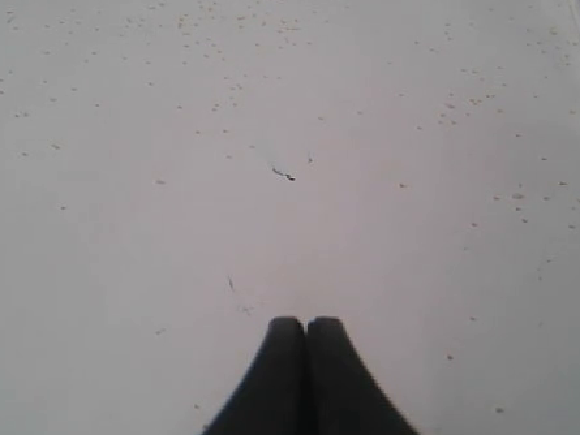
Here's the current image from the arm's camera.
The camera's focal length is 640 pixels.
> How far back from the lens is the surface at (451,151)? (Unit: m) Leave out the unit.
0.324
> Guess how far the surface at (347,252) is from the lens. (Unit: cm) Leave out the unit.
28.6
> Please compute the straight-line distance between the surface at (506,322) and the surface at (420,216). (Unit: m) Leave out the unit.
0.063
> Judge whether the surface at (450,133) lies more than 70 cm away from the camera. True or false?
false
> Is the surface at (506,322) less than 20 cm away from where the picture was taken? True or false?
false
